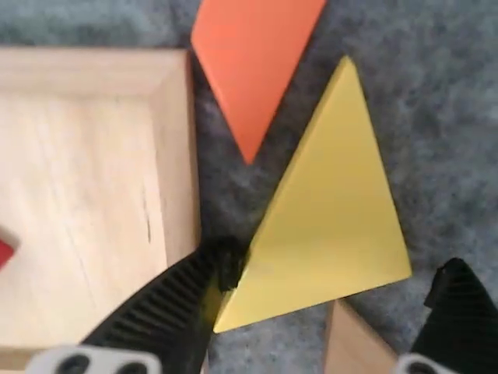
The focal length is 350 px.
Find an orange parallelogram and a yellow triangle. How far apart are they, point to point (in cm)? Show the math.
Orange parallelogram: at (249, 54), depth ≈ 8.9 cm
Yellow triangle: at (327, 226), depth ≈ 10.7 cm
Gap in the image plane ≈ 5.1 cm
Depth gap = 10.7 - 8.9 = 1.8 cm
Straight-line distance = √(gap in the image plane² + depth gap²) = √(5.1² + 1.8²) = 5.4 cm
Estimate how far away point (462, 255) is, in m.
0.117
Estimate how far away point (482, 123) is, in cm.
9.9
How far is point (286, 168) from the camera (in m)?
0.106
